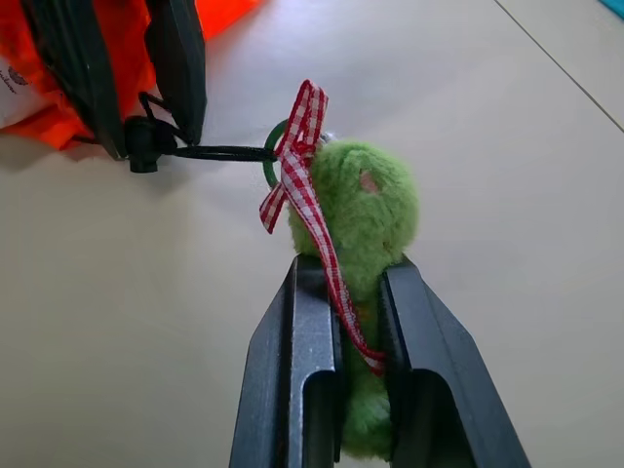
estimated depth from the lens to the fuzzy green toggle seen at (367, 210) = 7.6 cm
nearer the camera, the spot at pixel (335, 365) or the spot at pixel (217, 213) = the spot at pixel (335, 365)
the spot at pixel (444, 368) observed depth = 6.0 cm
